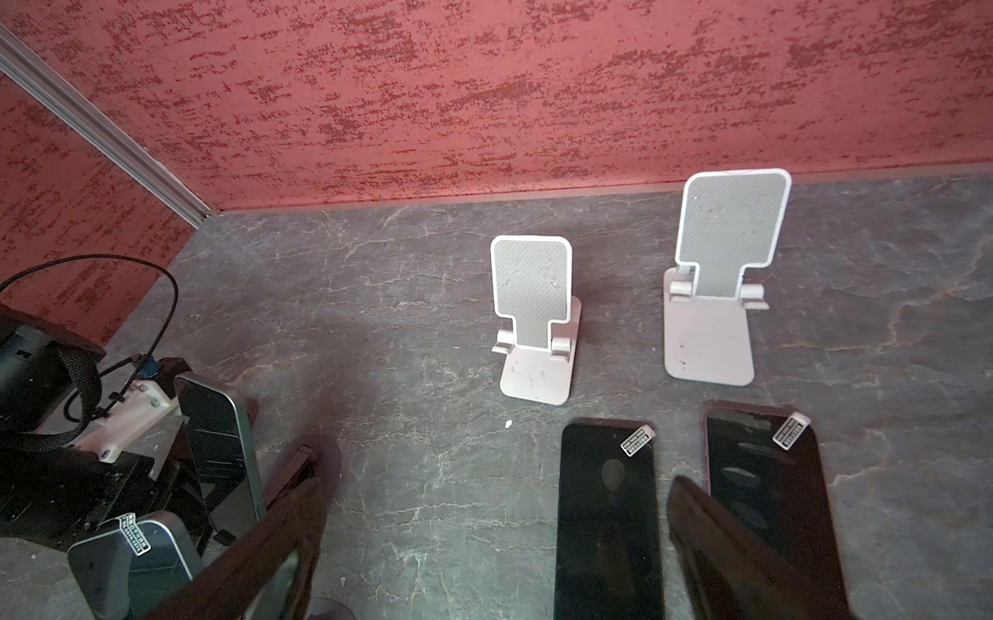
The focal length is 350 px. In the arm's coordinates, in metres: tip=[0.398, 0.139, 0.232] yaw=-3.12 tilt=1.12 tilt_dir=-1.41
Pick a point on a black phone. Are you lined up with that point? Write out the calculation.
Black phone: pixel (763, 481)
Spot straight below the gripper: (567, 547)
Error right in the picture ≈ 0.143 m
Error up in the picture ≈ 0.033 m
Picture right, in the arm's axes = (cos(yaw), sin(yaw)) = (cos(-3.12), sin(-3.12)) = (-1.000, -0.022)
Picture up, in the arm's axes = (-sin(yaw), cos(yaw)) = (0.022, -1.000)
Move = error right · picture right + error up · picture up = 0.143 · (-1.000, -0.022) + 0.033 · (0.022, -1.000) = (-0.142, -0.036) m
New position = tip + move = (0.398, 0.139) + (-0.142, -0.036) = (0.256, 0.103) m
Distance to move = √((-0.142)² + (-0.036)²) = 0.146 m
Lined up (within 0.02 m)? 0.146 ≥ 0.02, so no
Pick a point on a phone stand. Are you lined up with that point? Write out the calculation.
Phone stand: pixel (732, 203)
Spot straight below the gripper: (567, 547)
Error right in the picture ≈ 0.157 m
Error up in the picture ≈ 0.189 m
Picture right, in the arm's axes = (cos(yaw), sin(yaw)) = (cos(-3.12), sin(-3.12)) = (-1.000, -0.022)
Picture up, in the arm's axes = (-sin(yaw), cos(yaw)) = (0.022, -1.000)
Move = error right · picture right + error up · picture up = 0.157 · (-1.000, -0.022) + 0.189 · (0.022, -1.000) = (-0.153, -0.192) m
New position = tip + move = (0.398, 0.139) + (-0.153, -0.192) = (0.245, -0.053) m
Distance to move = √((-0.153)² + (-0.192)²) = 0.246 m
Lined up (within 0.02 m)? 0.246 ≥ 0.02, so no
